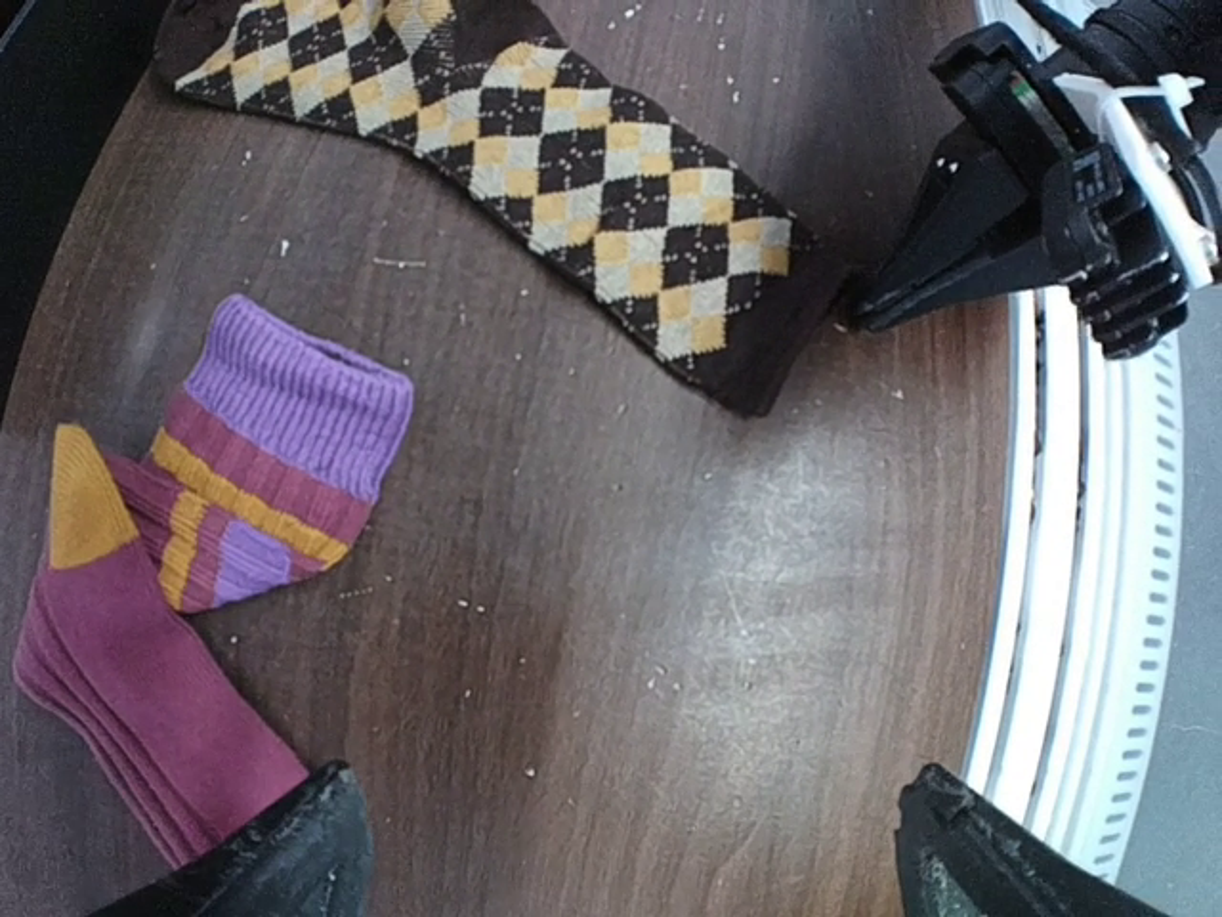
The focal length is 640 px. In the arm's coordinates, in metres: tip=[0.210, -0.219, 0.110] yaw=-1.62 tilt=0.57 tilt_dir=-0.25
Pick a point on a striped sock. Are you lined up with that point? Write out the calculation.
Striped sock: pixel (252, 491)
Where the gripper would land: (589, 690)
Offset right in the image: about -0.109 m
Offset up in the image: about 0.059 m
Image right, in the arm's axes = (cos(yaw), sin(yaw)) = (cos(-1.62), sin(-1.62)) = (-0.049, -0.999)
Image up, in the arm's axes = (-sin(yaw), cos(yaw)) = (0.999, -0.049)
Move = offset right * image right + offset up * image up = -0.109 * (-0.049, -0.999) + 0.059 * (0.999, -0.049) = (0.064, 0.106) m
Target = tip + move = (0.210, -0.219) + (0.064, 0.106) = (0.274, -0.113) m
Distance to move = sqrt(0.064^2 + 0.106^2) = 0.124 m
Lined up (within 0.02 m)? 0.124 >= 0.02, so no
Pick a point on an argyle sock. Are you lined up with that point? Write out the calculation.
Argyle sock: pixel (715, 277)
Where the gripper would land: (589, 690)
Offset right in the image: about 0.038 m
Offset up in the image: about 0.134 m
Image right, in the arm's axes = (cos(yaw), sin(yaw)) = (cos(-1.62), sin(-1.62)) = (-0.049, -0.999)
Image up, in the arm's axes = (-sin(yaw), cos(yaw)) = (0.999, -0.049)
Move = offset right * image right + offset up * image up = 0.038 * (-0.049, -0.999) + 0.134 * (0.999, -0.049) = (0.132, -0.045) m
Target = tip + move = (0.210, -0.219) + (0.132, -0.045) = (0.342, -0.264) m
Distance to move = sqrt(0.132^2 + (-0.045)^2) = 0.139 m
Lined up (within 0.02 m)? 0.139 >= 0.02, so no
